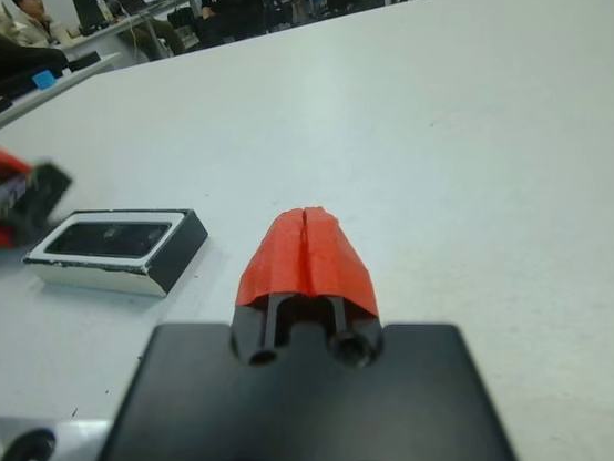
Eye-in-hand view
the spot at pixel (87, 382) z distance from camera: 14.1 centimetres
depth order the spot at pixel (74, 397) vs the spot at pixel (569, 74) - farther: the spot at pixel (569, 74)
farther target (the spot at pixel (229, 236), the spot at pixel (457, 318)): the spot at pixel (229, 236)
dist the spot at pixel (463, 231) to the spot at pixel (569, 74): 18.3 centimetres
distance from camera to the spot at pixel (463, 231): 15.4 centimetres
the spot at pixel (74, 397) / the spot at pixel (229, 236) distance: 10.6 centimetres
